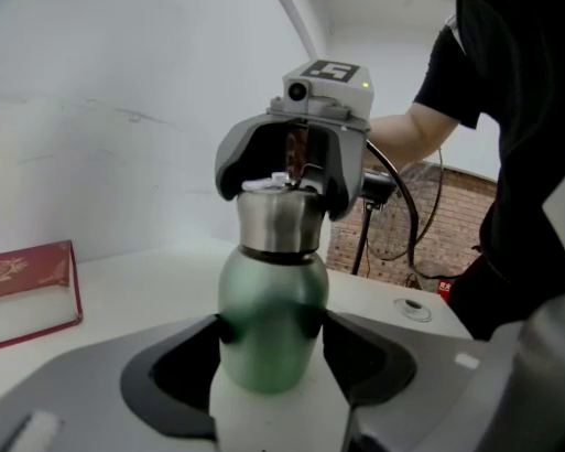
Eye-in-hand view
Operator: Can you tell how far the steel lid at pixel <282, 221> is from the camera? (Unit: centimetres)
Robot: 9.1 centimetres.
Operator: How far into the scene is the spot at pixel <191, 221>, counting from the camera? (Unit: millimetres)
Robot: The depth is 409 millimetres.
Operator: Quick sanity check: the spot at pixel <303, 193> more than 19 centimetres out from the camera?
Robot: No.
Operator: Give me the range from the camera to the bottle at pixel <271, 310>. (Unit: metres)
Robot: Its depth is about 0.087 metres.
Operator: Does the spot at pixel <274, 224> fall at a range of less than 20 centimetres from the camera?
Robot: Yes.
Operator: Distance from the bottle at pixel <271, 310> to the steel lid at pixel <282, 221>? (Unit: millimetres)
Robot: ~51 millimetres
